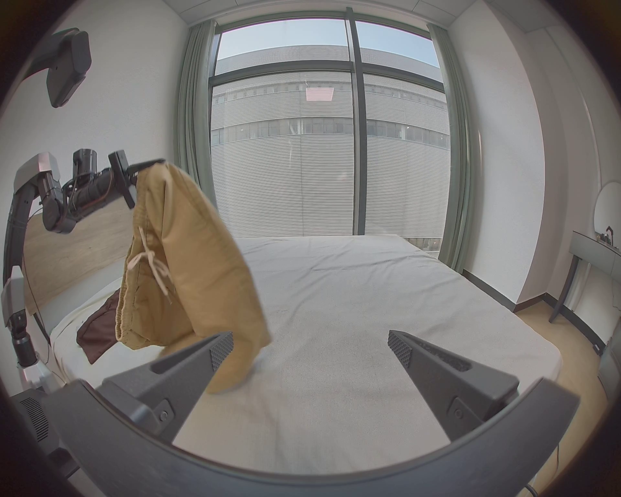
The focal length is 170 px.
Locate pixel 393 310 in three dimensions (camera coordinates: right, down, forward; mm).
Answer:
(275, 205, 498)

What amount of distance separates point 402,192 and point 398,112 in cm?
78.2

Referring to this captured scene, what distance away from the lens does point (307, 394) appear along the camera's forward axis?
269mm

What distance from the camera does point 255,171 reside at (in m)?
1.435

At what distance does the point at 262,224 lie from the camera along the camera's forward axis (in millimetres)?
1574

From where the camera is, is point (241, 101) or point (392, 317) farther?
point (241, 101)

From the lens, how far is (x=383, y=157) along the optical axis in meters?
1.301

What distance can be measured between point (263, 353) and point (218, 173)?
5.392 feet

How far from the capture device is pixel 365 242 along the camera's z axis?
1244mm

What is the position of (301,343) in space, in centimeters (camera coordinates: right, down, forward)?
(-2.3, 24.6, 39.7)

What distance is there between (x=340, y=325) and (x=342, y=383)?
0.179 m

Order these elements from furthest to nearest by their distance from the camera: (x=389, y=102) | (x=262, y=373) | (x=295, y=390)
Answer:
(x=389, y=102) > (x=262, y=373) > (x=295, y=390)

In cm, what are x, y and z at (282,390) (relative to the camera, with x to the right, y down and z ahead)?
(-5.7, 29.0, 27.7)

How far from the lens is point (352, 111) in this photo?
126.4 centimetres

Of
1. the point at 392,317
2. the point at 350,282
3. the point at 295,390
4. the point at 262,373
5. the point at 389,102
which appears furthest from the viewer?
the point at 389,102

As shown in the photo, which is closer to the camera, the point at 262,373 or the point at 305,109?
the point at 262,373

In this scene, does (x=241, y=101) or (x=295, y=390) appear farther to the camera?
(x=241, y=101)

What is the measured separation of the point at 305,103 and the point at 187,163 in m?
1.199

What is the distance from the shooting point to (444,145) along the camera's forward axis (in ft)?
3.993

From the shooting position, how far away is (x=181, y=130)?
106.2 centimetres

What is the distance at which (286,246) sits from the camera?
1.181 meters

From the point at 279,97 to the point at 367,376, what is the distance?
1.967 m

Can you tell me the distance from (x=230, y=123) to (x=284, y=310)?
68.33 inches
